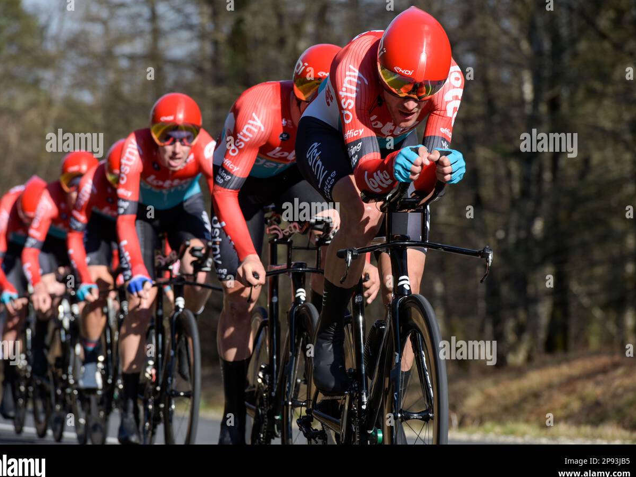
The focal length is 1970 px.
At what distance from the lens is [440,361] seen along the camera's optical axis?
7166 millimetres

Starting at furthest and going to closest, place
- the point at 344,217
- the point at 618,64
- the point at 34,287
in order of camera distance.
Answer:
1. the point at 618,64
2. the point at 34,287
3. the point at 344,217

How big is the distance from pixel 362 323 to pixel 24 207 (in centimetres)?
1202

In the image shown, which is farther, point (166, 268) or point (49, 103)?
point (49, 103)

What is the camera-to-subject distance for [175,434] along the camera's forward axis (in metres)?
13.2

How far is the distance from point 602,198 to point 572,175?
5.80 meters

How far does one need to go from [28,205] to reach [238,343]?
912 centimetres

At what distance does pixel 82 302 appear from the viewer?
1760 centimetres

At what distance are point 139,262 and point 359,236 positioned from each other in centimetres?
468

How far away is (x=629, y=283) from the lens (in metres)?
29.8

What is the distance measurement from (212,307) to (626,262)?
1393 centimetres

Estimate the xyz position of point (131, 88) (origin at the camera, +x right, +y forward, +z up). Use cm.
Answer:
(-459, 4851, 371)

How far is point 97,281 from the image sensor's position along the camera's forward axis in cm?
1681

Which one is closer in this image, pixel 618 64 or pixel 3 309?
pixel 3 309

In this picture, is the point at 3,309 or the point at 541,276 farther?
the point at 541,276

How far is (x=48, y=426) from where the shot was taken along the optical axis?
18.6m

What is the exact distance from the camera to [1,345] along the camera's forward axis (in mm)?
20707

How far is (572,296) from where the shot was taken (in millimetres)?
31953

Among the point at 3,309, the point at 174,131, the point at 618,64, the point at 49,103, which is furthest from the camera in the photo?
the point at 49,103

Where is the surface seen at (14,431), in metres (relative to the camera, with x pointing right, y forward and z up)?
(-3.10, 20.13, -1.97)

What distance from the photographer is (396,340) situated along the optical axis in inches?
313

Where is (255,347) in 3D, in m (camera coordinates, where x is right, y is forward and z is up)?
(-0.38, 12.01, -0.66)

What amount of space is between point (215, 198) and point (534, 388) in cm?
1739
